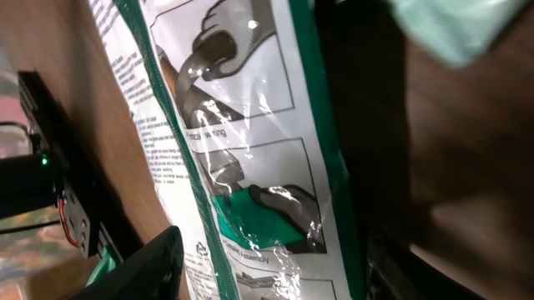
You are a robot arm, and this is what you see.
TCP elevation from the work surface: 3.3 cm
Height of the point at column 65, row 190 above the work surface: 2.9 cm
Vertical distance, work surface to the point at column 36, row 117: 2.6 cm
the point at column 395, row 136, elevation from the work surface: 0.0 cm
